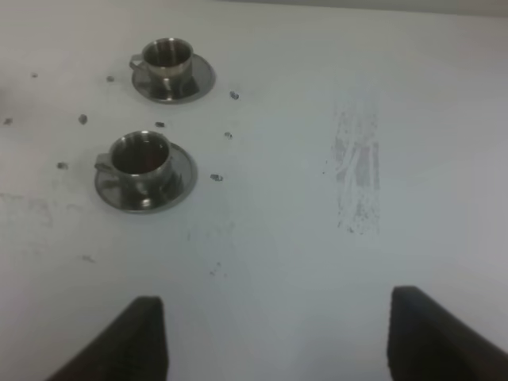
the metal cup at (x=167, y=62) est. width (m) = 0.062
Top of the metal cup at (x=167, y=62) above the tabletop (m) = 0.043
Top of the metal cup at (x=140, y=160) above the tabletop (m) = 0.043
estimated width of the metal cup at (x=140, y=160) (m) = 0.061
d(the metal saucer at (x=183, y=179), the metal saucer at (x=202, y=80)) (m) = 0.160
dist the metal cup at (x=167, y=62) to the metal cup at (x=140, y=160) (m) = 0.162
